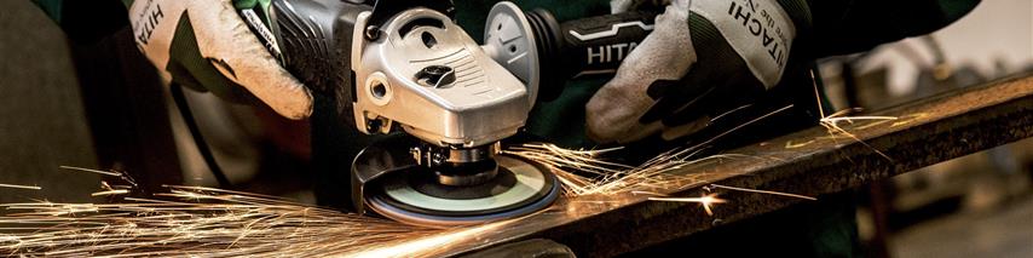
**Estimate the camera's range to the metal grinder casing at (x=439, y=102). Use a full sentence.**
In this image, the depth of the metal grinder casing at (x=439, y=102) is roughly 102.4 centimetres.

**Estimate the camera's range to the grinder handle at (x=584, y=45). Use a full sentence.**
In this image, the depth of the grinder handle at (x=584, y=45) is roughly 115.2 centimetres.

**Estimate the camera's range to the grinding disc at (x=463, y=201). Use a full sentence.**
In this image, the depth of the grinding disc at (x=463, y=201) is roughly 110.5 centimetres.

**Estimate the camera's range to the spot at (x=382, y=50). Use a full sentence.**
In this image, the depth of the spot at (x=382, y=50) is roughly 106.4 centimetres.

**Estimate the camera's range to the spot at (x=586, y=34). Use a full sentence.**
In this image, the depth of the spot at (x=586, y=34) is roughly 115.5 centimetres.

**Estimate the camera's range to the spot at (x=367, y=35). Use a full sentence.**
In this image, the depth of the spot at (x=367, y=35) is roughly 107.3 centimetres.

